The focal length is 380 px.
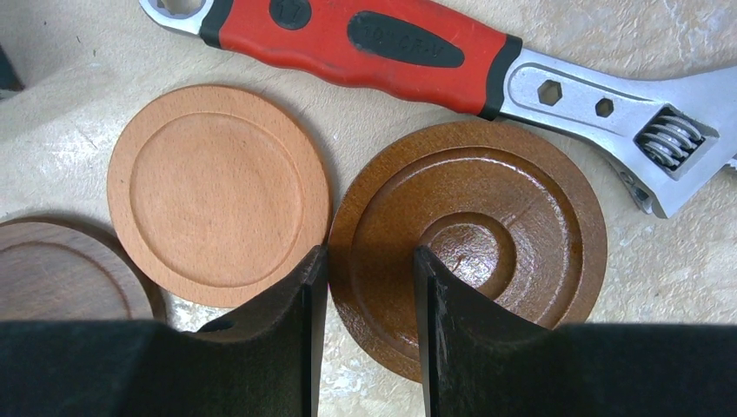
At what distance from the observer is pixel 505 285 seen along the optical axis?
0.15m

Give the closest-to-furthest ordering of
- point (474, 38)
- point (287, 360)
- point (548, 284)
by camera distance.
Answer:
1. point (287, 360)
2. point (474, 38)
3. point (548, 284)

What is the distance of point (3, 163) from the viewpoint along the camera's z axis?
153 millimetres

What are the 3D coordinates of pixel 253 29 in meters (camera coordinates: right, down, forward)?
(-0.042, -0.063, 0.128)

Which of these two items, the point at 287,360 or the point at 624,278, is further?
the point at 624,278

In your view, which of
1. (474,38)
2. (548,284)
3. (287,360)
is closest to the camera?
(287,360)

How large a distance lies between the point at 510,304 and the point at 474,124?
74 mm

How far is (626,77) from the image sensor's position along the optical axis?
14.3 cm

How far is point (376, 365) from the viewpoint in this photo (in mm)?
171

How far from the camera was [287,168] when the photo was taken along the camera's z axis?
14.6 cm

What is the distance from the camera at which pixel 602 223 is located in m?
0.14

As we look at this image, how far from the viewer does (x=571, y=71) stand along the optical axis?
0.434ft

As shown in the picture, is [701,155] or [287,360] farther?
[701,155]

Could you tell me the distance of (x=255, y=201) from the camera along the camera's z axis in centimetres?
14.9

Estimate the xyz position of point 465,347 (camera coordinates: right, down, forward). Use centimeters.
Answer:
(1.5, 2.2, 6.3)

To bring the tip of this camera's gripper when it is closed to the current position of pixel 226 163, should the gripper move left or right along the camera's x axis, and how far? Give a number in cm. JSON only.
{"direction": "left", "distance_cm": 5.6}

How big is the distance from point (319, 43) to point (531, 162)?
0.284 ft

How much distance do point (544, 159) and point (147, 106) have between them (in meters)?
0.15

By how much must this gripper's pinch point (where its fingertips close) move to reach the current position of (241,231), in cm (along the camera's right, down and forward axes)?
(-5.2, -0.8, 0.2)

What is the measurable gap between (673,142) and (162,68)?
0.19 m

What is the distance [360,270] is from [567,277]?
0.270 ft

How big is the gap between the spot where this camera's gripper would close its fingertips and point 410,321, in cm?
3.4

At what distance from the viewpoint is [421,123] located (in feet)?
0.48

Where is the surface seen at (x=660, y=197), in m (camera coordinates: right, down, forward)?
(0.105, -0.006, 0.137)

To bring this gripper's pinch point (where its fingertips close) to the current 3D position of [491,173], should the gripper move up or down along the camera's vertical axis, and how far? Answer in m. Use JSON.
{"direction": "up", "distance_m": 0.031}

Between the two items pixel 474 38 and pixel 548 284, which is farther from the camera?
pixel 548 284

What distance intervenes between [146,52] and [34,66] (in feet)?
0.15
